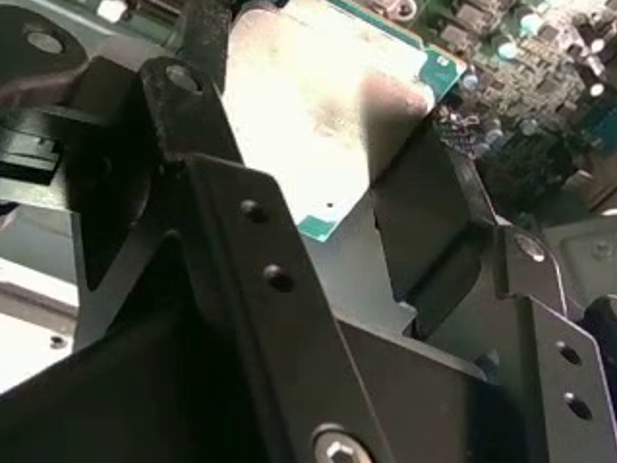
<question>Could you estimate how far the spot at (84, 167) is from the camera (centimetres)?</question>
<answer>10.8 cm</answer>
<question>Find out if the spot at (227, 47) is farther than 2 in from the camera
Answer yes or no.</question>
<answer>yes</answer>
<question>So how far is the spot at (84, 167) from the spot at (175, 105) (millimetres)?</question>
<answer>16 mm</answer>
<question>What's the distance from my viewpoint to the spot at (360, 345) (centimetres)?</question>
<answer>9.1 cm</answer>
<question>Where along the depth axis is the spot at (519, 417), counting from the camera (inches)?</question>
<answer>3.5 in</answer>
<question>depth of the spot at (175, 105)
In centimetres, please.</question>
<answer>10.5 cm</answer>
